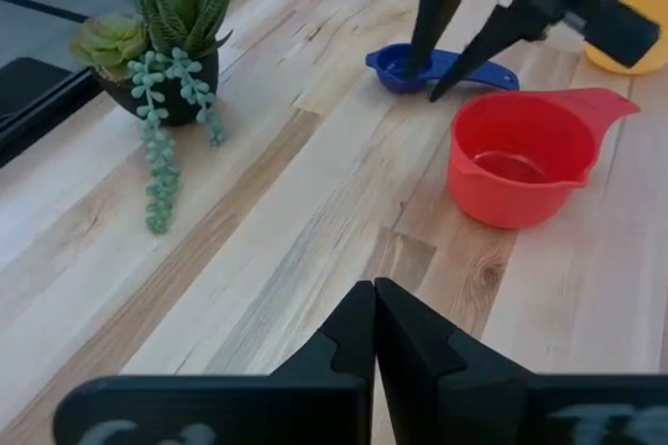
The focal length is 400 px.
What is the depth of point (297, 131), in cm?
34.1
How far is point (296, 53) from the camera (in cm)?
40.8
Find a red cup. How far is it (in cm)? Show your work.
Pixel: (516, 162)
Edge pixels: (541, 92), (546, 219)
Apparent span = √((546 − 541)² + (219 − 92)²) = 127 px
Real span ≈ 8.6 cm
Depth = focal length × real span ÷ apparent span = 400 × 8.6 ÷ 127 = 27.1 cm
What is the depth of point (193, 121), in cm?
35.8
